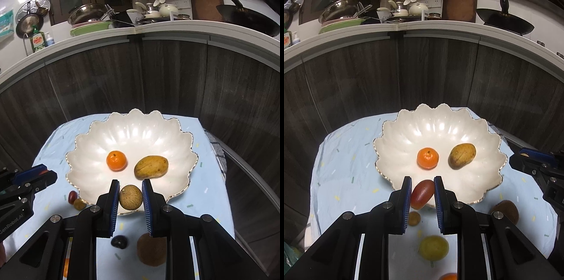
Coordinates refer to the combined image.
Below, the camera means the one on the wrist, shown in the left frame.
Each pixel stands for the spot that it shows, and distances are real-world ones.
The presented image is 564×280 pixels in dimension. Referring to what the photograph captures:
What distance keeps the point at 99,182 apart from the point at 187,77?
0.44 meters

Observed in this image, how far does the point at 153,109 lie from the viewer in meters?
0.72

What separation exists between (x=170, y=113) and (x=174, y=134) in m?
0.32

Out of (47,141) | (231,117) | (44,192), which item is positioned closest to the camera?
(44,192)

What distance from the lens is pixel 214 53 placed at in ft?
0.91

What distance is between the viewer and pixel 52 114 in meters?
0.50

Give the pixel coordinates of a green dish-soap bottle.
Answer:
(38, 41)

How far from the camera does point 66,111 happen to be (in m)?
0.54

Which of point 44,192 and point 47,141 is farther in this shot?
point 47,141

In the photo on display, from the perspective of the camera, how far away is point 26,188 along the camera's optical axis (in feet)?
0.30

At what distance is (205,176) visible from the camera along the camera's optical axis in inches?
10.71

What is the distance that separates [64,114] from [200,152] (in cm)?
57.4

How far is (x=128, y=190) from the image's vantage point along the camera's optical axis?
0.11 metres

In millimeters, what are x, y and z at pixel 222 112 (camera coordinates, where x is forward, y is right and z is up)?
(362, 266, 92)

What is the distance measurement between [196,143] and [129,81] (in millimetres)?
475

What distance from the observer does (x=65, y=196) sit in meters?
0.26

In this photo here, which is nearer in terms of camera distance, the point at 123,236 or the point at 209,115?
the point at 123,236

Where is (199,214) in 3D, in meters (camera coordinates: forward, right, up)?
(0.212, 0.120, -0.142)

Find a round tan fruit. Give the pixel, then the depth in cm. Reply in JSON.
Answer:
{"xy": [131, 197], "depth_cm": 10.1}
